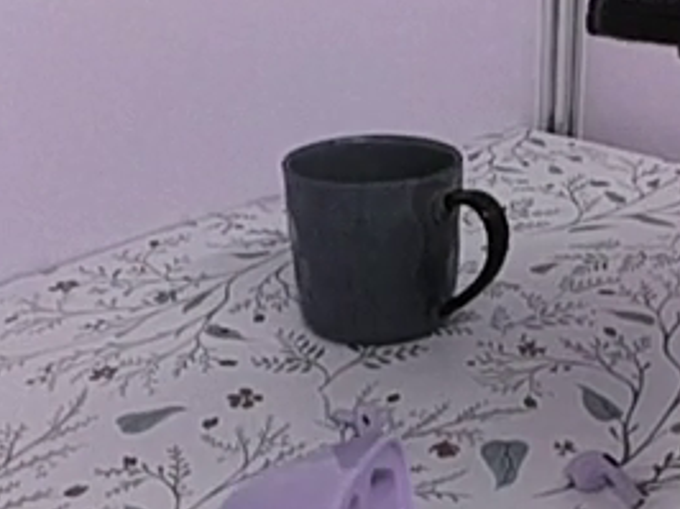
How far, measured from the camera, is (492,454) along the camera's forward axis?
343mm

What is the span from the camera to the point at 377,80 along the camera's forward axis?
0.712m

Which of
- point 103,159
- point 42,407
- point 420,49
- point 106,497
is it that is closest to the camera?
point 106,497

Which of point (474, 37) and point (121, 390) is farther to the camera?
point (474, 37)

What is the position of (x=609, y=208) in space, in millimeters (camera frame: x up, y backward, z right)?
(35, -616, 196)

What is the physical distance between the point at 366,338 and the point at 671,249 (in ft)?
0.758

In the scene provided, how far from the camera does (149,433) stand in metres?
0.374

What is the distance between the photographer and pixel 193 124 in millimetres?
611

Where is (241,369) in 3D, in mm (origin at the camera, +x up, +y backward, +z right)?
(-55, -423, -49)

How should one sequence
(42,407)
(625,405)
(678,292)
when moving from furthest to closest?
(678,292)
(42,407)
(625,405)

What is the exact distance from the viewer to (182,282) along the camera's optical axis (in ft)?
1.727

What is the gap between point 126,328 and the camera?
472 millimetres

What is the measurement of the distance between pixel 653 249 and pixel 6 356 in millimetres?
399

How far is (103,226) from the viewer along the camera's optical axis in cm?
58.7

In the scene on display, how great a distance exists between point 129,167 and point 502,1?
0.394 meters

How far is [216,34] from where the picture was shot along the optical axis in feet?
1.980

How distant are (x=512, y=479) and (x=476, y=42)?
0.536m

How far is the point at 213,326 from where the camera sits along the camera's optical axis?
18.49 inches

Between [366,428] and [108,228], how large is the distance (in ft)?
0.971

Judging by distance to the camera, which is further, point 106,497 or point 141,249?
point 141,249

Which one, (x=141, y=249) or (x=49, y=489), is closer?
(x=49, y=489)

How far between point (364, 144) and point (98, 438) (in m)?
0.212

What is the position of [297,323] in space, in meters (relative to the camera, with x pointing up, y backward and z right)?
(-0.036, -0.464, -0.023)
